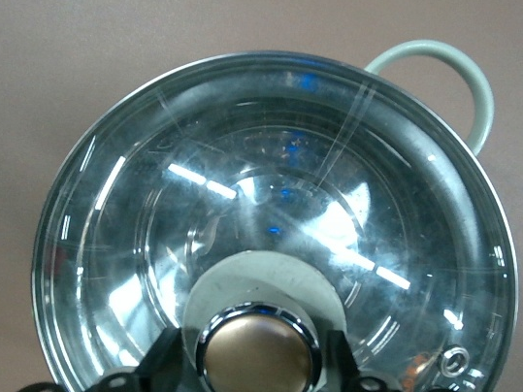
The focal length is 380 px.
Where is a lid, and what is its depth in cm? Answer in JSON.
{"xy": [299, 157], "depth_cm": 22.9}
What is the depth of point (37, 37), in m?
0.303
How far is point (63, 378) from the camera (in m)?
0.194
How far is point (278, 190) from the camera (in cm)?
24.9
